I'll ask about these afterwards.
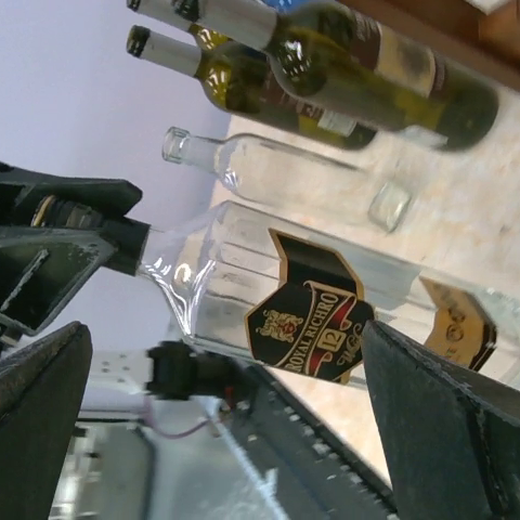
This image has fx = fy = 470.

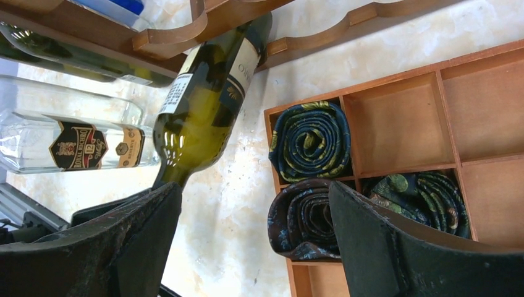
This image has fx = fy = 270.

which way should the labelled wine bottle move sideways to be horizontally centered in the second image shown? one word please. Right.
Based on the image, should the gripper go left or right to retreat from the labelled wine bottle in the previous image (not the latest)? Left.
